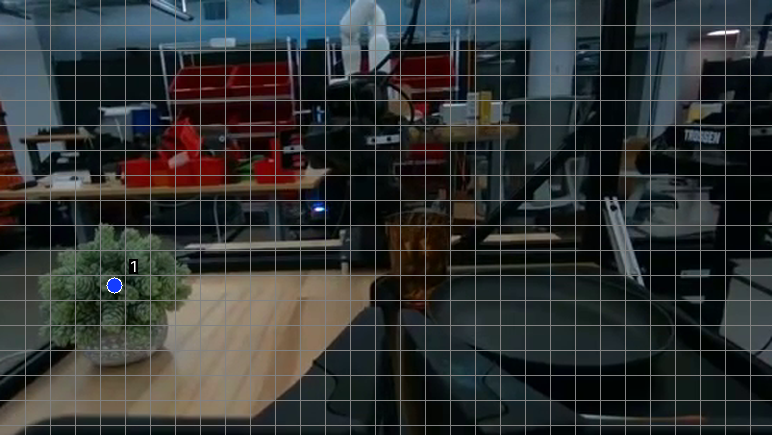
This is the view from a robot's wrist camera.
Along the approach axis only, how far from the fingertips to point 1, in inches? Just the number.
12
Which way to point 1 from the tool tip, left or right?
left
